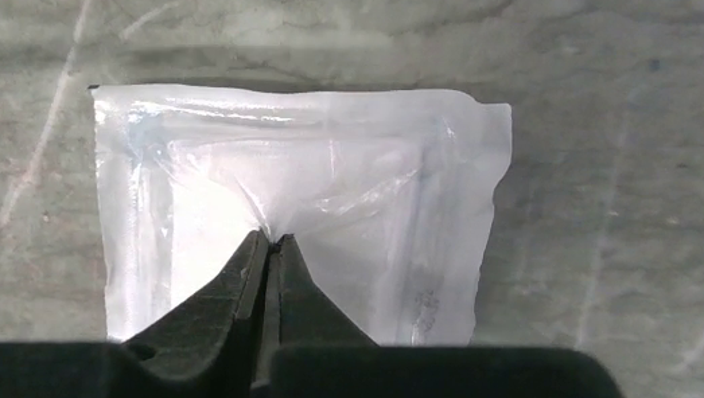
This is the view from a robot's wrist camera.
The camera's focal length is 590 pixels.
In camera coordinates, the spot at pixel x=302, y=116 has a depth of 16.6 centimetres.
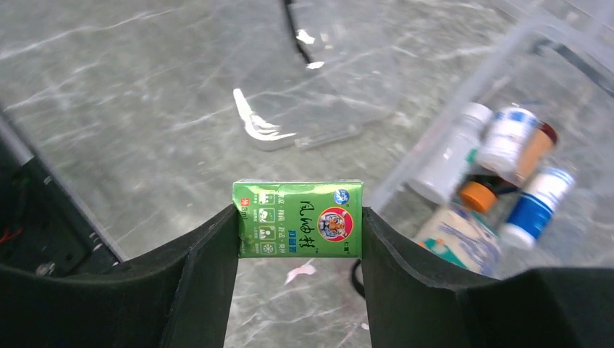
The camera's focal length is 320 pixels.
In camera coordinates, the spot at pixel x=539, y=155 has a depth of 29.0 centimetres.
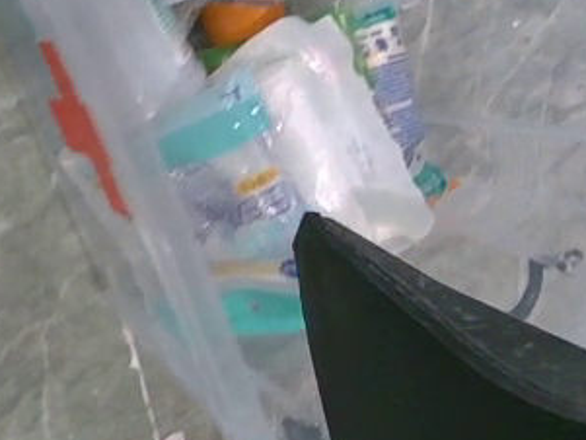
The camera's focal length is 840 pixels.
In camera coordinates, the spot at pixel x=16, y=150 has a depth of 28.7 centimetres.
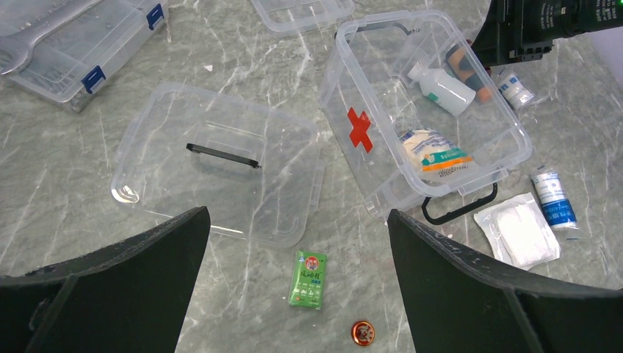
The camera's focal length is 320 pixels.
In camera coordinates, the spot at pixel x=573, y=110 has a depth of 57.0 centimetres.
